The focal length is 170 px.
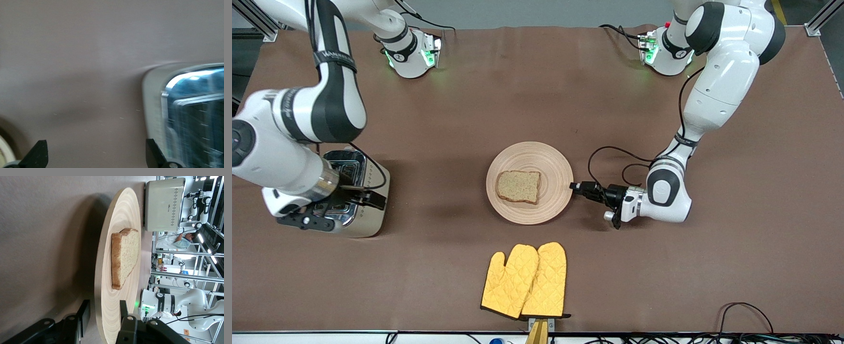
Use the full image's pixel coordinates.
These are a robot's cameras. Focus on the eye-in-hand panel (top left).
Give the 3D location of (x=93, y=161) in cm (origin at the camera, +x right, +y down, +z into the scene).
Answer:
(-5.2, 21.9, 46.9)

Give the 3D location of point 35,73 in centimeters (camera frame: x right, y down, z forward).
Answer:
(-20.3, -2.8, 43.8)

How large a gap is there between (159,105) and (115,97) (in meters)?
0.183

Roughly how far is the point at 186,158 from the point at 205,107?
9.1cm

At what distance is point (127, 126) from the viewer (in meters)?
0.458

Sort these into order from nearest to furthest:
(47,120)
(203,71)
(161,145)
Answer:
(203,71) < (161,145) < (47,120)

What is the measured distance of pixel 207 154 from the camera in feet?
0.947

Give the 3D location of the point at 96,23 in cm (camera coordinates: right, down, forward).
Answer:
(-3.9, -15.6, 42.5)

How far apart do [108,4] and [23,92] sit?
0.322 meters

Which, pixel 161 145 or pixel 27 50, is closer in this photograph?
pixel 161 145

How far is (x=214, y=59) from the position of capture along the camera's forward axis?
0.440m

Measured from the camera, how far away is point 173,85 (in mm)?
263

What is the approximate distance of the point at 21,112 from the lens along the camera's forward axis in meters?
0.450

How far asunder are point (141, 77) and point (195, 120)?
179 millimetres

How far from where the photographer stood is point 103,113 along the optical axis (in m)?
0.453

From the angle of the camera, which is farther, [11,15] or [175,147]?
[11,15]

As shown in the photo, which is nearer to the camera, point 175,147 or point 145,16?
point 175,147

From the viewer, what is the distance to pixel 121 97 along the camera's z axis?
44.8 cm

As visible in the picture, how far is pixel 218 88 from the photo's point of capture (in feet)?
0.856

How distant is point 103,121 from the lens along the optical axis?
0.456m

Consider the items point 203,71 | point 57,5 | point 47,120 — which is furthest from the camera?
point 47,120

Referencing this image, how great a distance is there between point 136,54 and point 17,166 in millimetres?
376

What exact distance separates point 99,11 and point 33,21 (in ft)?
0.574
